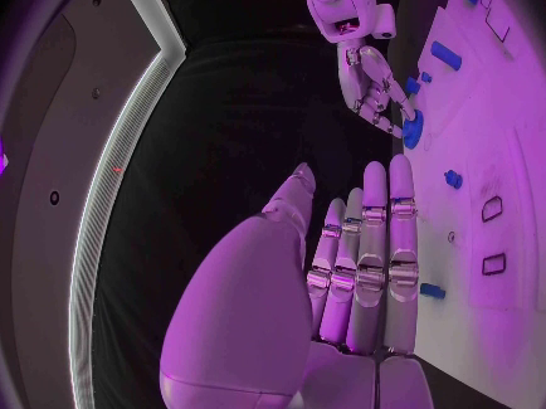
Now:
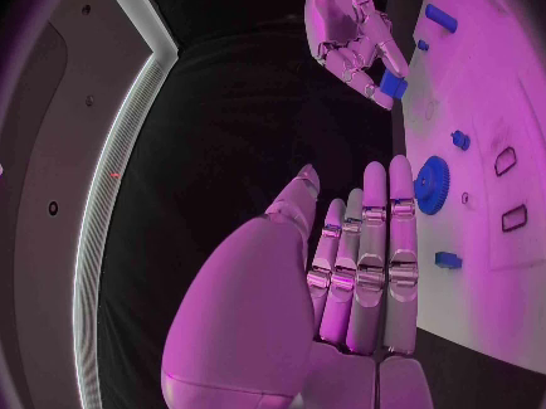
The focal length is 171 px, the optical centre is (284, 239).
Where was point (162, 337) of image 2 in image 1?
[158, 335]
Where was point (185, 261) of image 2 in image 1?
[184, 261]
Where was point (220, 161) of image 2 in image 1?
[223, 166]
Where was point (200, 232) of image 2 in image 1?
[200, 234]
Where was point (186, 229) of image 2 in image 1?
[186, 230]
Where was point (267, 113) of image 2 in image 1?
[271, 122]
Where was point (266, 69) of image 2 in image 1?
[271, 77]
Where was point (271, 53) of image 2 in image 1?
[277, 61]
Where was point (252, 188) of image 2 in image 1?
[252, 195]
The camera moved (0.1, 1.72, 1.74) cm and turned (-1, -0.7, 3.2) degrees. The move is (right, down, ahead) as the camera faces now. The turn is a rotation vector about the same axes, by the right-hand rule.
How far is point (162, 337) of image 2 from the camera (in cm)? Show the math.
In image 1: (158, 335)
Lens distortion: too large to triangulate
Depth ~ 71.0 cm
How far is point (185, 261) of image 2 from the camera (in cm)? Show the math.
In image 1: (184, 261)
Lens distortion: too large to triangulate
Depth ~ 75.1 cm
